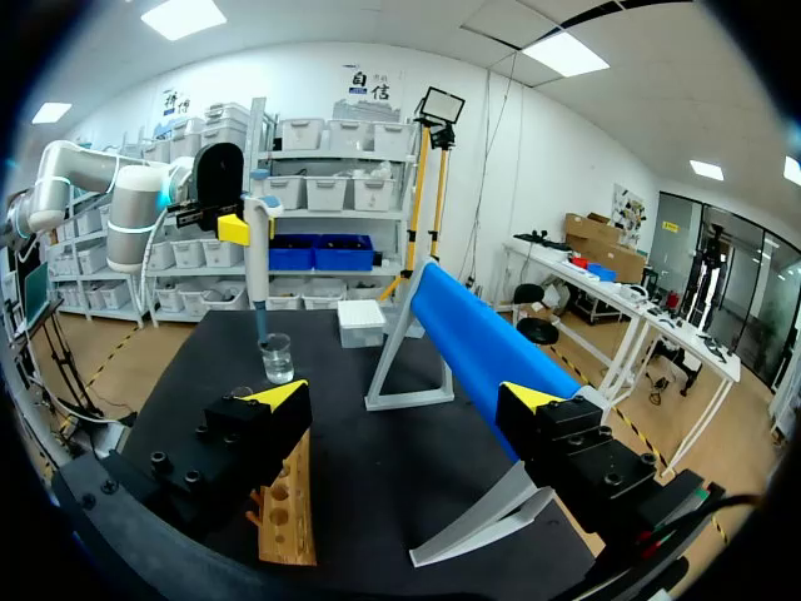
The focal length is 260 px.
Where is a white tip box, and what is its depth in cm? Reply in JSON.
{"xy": [362, 321], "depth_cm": 60.1}
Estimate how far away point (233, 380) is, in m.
0.435
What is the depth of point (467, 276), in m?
2.746
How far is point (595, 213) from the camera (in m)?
2.836
